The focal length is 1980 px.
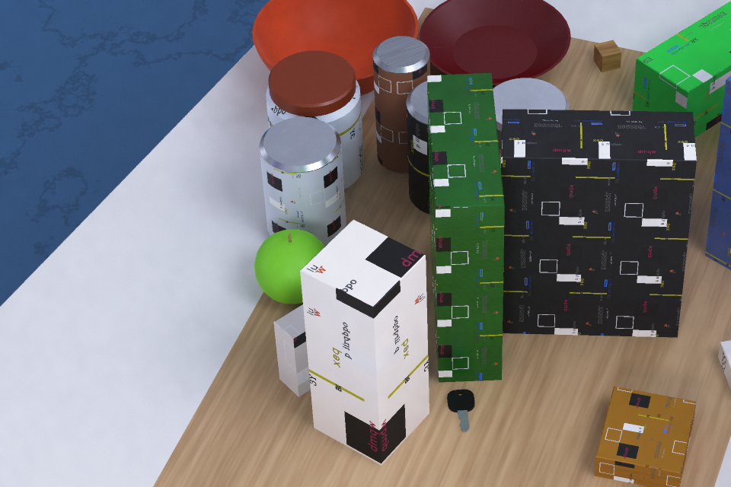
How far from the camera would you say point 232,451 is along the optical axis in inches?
65.83

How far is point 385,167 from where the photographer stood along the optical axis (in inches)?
75.07

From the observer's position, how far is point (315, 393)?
64.96 inches

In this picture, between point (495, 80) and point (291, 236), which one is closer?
point (291, 236)

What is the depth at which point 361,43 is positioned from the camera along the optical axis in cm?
204.0

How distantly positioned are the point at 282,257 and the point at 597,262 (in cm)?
27.9

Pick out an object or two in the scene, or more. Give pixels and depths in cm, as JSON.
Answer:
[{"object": "can", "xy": [303, 178], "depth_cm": 176.5}, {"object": "box", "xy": [367, 340], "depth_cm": 155.1}]

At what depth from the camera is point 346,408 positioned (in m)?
1.633

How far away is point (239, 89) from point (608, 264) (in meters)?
0.497

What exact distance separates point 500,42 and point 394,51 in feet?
0.781

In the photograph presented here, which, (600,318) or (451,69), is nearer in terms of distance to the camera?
(600,318)

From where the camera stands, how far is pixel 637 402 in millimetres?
1659

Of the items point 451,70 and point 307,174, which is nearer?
point 307,174

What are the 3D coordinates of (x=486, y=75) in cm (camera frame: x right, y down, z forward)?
(10.3, -14.3, 167.9)

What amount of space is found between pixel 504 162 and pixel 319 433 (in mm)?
284

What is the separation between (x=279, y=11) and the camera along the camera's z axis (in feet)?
6.641

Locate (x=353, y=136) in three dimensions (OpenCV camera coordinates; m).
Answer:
(-0.011, -0.100, 1.854)

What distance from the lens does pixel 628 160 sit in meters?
1.598
